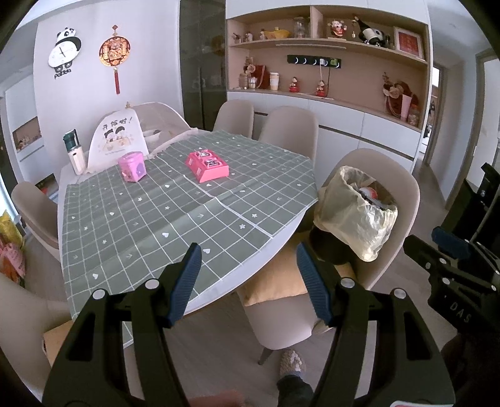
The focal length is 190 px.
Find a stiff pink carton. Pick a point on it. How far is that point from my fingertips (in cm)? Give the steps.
Where the fingertips would meet: at (247, 250), depth ~ 13.1 cm
Stiff pink carton: at (205, 164), depth ~ 59.9 cm
Forward = object depth - fingertip depth = 59.9 - 13.1 = 46.8 cm
Right of the fingertips ~ -13.5 cm
Down from the fingertips ~ -14.9 cm
Distance = sqrt(forward**2 + right**2 + down**2) = sqrt(46.8**2 + (-13.5)**2 + (-14.9)**2) = 50.9 cm
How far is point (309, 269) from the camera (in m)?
0.10
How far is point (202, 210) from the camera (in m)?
0.47
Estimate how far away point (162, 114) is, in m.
0.95
